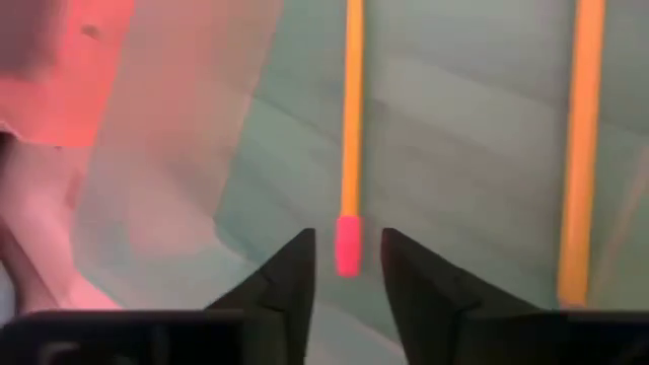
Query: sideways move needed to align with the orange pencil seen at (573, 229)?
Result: It's 69 millimeters to the right.
